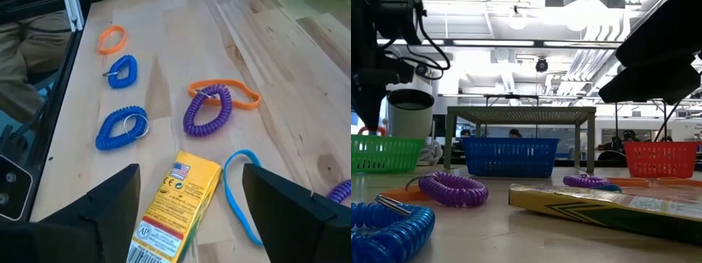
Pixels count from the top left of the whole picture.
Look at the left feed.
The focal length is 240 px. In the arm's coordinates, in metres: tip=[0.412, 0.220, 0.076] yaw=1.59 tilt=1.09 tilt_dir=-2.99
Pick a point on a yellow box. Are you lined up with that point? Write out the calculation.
Yellow box: at (176, 204)
Going straight down, the gripper lands at: (215, 229)
Error right in the picture ~ -0.025 m
Error up in the picture ~ 0.014 m
Picture right, in the arm's axes = (cos(yaw), sin(yaw)) = (cos(1.59), sin(1.59)) = (-0.019, 1.000)
Picture up, in the arm's axes = (-sin(yaw), cos(yaw)) = (-1.000, -0.019)
Move = error right * picture right + error up * picture up = -0.025 * (-0.019, 1.000) + 0.014 * (-1.000, -0.019) = (-0.014, -0.025) m
Goal = tip + move = (0.412, 0.220) + (-0.014, -0.025) = (0.398, 0.195) m
Length of the move = sqrt((-0.014)**2 + (-0.025)**2) = 0.029 m
Lined up (within 0.02 m)? 0.029 >= 0.02, so no
